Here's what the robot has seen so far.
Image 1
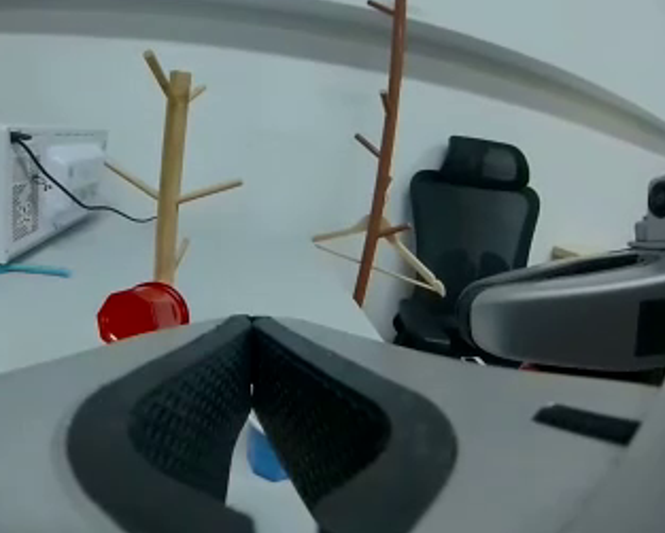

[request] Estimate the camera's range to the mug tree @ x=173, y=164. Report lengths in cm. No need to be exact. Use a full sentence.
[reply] The camera sees the mug tree @ x=173, y=164 at a depth of 25cm.
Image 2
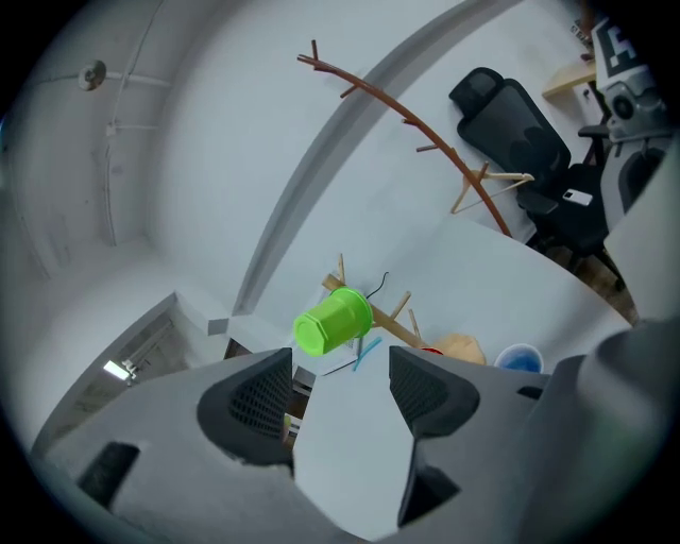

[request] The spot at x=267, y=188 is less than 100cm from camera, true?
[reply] yes
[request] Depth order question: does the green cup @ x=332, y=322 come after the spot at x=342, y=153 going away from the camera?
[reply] no
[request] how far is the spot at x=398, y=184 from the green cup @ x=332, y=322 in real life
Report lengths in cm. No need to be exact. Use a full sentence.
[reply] Measured in 3D, the distance from the green cup @ x=332, y=322 to the spot at x=398, y=184 is 87cm.
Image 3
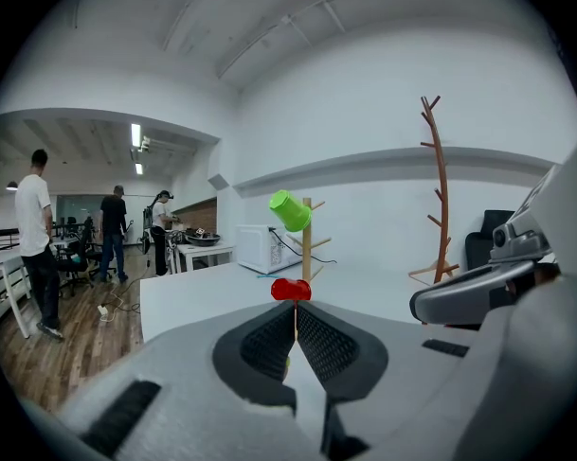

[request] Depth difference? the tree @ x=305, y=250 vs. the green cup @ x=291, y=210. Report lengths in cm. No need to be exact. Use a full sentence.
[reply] With the green cup @ x=291, y=210 set to zero depth, the tree @ x=305, y=250 sits at 7cm.
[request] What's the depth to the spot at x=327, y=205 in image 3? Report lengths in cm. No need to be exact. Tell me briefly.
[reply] The spot at x=327, y=205 in image 3 sits 110cm from the camera.
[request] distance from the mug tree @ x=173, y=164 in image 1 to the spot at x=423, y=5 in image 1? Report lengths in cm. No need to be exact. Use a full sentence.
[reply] The spot at x=423, y=5 in image 1 lies at a distance from the mug tree @ x=173, y=164 in image 1 of about 101cm.
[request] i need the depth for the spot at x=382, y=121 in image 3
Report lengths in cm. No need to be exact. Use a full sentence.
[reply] Seen from the camera, the spot at x=382, y=121 in image 3 lies at a depth of 67cm.
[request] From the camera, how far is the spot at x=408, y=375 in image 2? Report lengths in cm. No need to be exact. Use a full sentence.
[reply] Looking through the camera, the spot at x=408, y=375 in image 2 is about 7cm away.
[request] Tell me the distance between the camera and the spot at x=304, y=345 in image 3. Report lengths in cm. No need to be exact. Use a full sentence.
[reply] The spot at x=304, y=345 in image 3 has a depth from the camera of 9cm.
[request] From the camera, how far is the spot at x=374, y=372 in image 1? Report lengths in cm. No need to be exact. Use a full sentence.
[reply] Measured from the camera, the spot at x=374, y=372 in image 1 is 8cm away.
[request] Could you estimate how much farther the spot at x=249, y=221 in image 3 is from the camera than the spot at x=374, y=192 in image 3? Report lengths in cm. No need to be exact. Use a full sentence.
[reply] The spot at x=249, y=221 in image 3 is more remote from the camera than the spot at x=374, y=192 in image 3 by 89cm.
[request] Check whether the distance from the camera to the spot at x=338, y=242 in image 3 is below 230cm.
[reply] yes
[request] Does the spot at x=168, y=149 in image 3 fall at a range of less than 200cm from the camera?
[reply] no
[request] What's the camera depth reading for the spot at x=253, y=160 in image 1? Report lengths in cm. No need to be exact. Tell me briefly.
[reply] The depth of the spot at x=253, y=160 in image 1 is 97cm.
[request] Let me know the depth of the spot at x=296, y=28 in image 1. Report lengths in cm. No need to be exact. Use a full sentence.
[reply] The camera is separated from the spot at x=296, y=28 in image 1 by 85cm.
